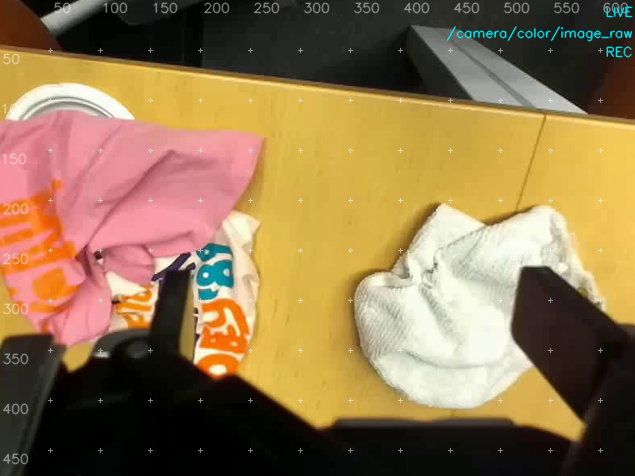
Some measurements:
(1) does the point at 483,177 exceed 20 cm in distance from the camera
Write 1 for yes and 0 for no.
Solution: 1
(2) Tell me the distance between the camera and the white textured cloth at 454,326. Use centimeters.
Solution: 61.8 cm, roughly.
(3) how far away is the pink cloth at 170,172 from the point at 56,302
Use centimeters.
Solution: Straight line: 19.3 cm.
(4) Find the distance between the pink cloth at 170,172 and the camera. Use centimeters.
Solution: 59.3 cm.
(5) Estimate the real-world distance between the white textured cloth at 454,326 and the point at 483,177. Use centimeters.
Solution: ~15.2 cm
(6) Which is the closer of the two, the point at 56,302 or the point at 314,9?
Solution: The point at 56,302 is closer to the camera.
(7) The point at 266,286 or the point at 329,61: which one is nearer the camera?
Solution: The point at 266,286.
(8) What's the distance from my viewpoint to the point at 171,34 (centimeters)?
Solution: That's 140.1 cm.
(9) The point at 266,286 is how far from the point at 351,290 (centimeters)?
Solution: My estimate is 9.5 cm.
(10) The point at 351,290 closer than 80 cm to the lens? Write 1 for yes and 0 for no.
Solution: 1
